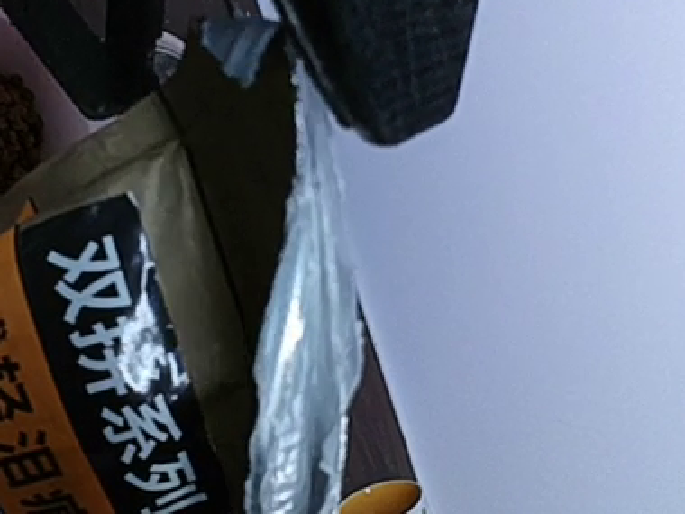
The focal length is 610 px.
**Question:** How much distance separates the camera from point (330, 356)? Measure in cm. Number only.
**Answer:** 7.8

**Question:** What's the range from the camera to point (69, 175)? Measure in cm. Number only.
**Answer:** 9.2

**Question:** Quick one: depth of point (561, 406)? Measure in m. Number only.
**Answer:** 0.663

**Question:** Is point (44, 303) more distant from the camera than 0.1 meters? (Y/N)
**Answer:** N.

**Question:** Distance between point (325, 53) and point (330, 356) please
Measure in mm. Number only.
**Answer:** 38

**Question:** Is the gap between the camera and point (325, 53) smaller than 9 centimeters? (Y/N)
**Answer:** Y.

